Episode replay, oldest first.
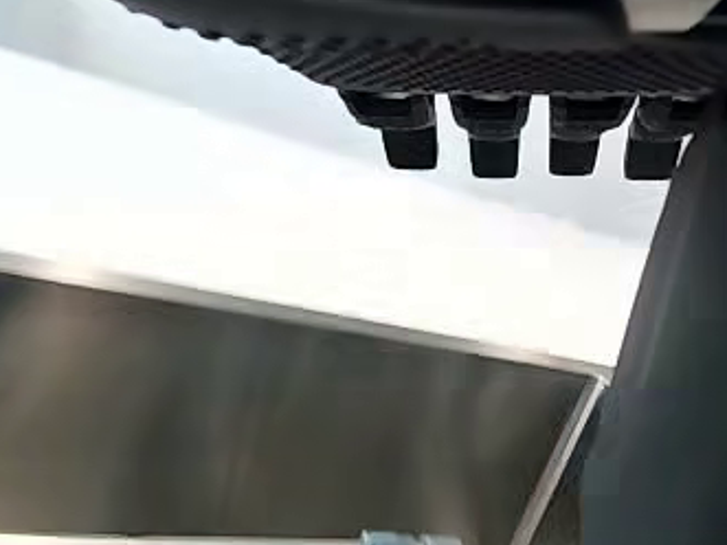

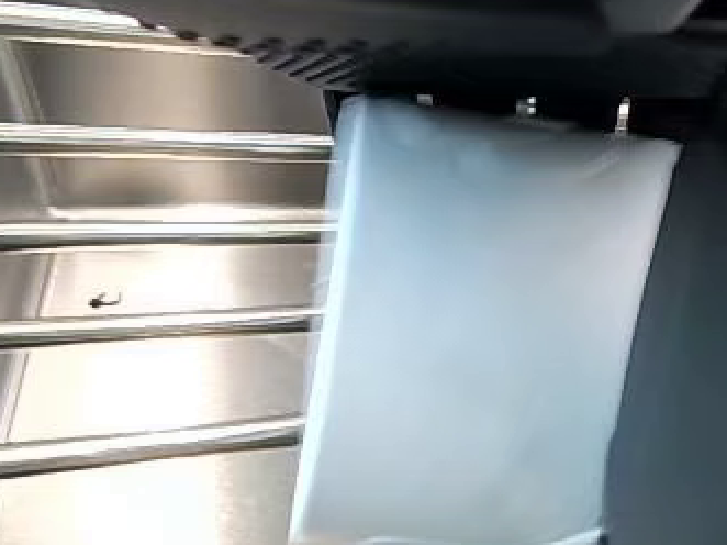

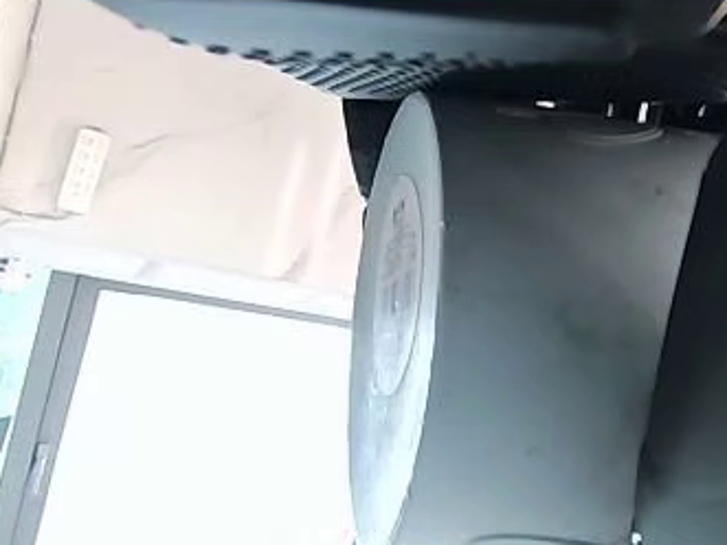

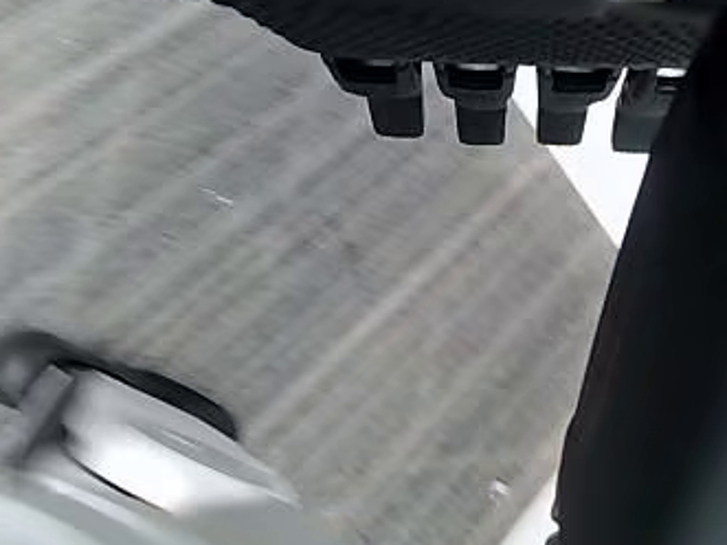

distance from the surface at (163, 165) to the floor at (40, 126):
3.6 inches
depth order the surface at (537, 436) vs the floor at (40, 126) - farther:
the surface at (537, 436)
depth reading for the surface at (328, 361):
25.7 inches
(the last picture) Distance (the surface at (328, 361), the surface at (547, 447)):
10.5 inches
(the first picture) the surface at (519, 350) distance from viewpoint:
17.8 inches
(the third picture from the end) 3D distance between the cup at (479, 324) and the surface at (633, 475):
0.9 inches
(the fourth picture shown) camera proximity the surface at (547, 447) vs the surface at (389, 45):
the surface at (389, 45)
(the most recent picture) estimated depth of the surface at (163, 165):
24.4 inches
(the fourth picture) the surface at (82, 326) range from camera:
23.6 inches
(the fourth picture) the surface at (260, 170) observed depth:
25.2 inches
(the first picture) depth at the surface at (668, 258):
2.3 inches
